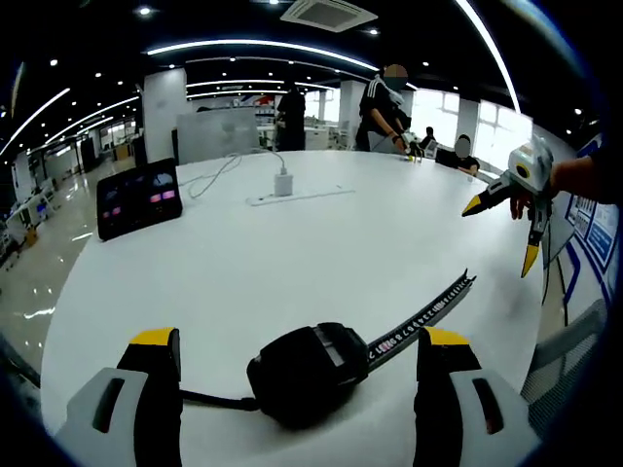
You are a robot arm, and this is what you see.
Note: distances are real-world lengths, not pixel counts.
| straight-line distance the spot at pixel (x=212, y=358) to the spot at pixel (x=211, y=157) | 105.8 cm |
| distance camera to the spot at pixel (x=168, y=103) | 303.2 cm |
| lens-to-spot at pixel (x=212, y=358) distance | 16.5 cm |
